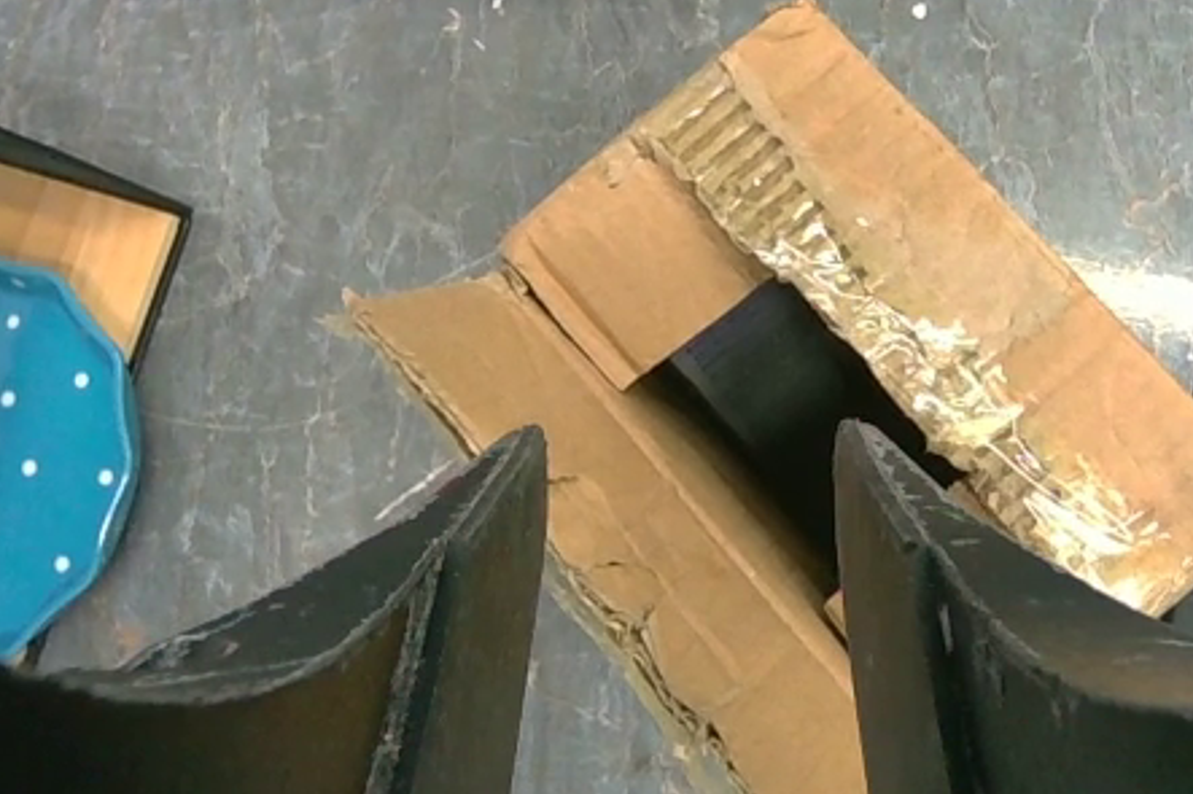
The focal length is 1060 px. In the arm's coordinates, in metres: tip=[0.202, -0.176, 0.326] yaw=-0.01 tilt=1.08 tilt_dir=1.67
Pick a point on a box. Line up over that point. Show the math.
Box: at (787, 168)
Where the gripper would land: (835, 491)
Error right in the picture ≈ 0.004 m
Error up in the picture ≈ 0.072 m
Picture right, in the arm's axes = (cos(yaw), sin(yaw)) = (cos(-0.01), sin(-0.01)) = (1.000, -0.010)
Picture up, in the arm's axes = (-sin(yaw), cos(yaw)) = (0.010, 1.000)
Move = error right × picture right + error up × picture up = 0.004 × (1.000, -0.010) + 0.072 × (0.010, 1.000) = (0.005, 0.072) m
Goal = tip + move = (0.202, -0.176) + (0.005, 0.072) = (0.207, -0.104) m
Distance to move = √(0.005² + 0.072²) = 0.072 m
Lined up before moving (within 0.02 m)? 0.072 ≥ 0.02, so no
